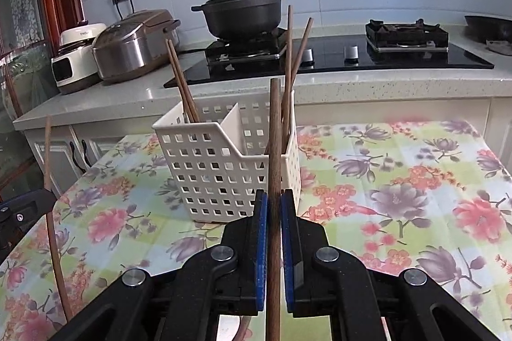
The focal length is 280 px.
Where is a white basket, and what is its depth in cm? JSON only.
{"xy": [216, 159], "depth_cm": 29.6}
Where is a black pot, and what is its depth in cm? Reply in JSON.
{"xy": [244, 13], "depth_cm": 69.3}
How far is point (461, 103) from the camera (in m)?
0.484
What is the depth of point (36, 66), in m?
1.122
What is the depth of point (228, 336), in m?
0.198
